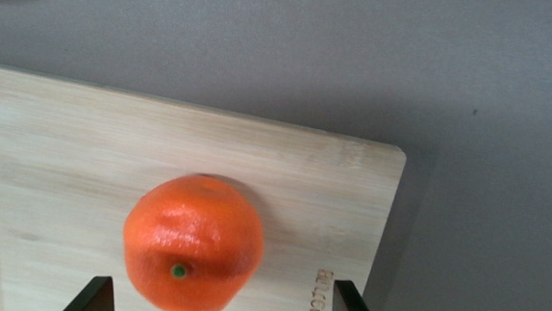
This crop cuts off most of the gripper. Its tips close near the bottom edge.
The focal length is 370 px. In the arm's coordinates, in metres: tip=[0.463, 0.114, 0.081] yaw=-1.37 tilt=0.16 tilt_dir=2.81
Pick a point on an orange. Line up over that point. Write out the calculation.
Orange: pixel (193, 245)
Spot straight below the gripper: (230, 274)
Offset right in the image ≈ -0.017 m
Offset up in the image ≈ 0.018 m
Image right, in the arm's axes = (cos(yaw), sin(yaw)) = (cos(-1.37), sin(-1.37)) = (0.199, -0.980)
Image up, in the arm's axes = (-sin(yaw), cos(yaw)) = (0.980, 0.199)
Move = offset right × image right + offset up × image up = -0.017 × (0.199, -0.980) + 0.018 × (0.980, 0.199) = (0.014, 0.020) m
New position = tip + move = (0.463, 0.114) + (0.014, 0.020) = (0.477, 0.134) m
Length of the move = √(0.014² + 0.020²) = 0.024 m
Already lined up (within 0.02 m)? 0.024 ≥ 0.02, so no
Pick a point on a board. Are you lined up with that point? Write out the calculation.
Board: pixel (62, 174)
Spot straight below the gripper: (230, 274)
Offset right in the image ≈ -0.111 m
Offset up in the image ≈ 0.038 m
Image right, in the arm's axes = (cos(yaw), sin(yaw)) = (cos(-1.37), sin(-1.37)) = (0.199, -0.980)
Image up, in the arm's axes = (-sin(yaw), cos(yaw)) = (0.980, 0.199)
Move = offset right × image right + offset up × image up = -0.111 × (0.199, -0.980) + 0.038 × (0.980, 0.199) = (0.015, 0.116) m
New position = tip + move = (0.463, 0.114) + (0.015, 0.116) = (0.478, 0.230) m
Length of the move = √(0.015² + 0.116²) = 0.117 m
Lined up (within 0.02 m)? 0.117 ≥ 0.02, so no
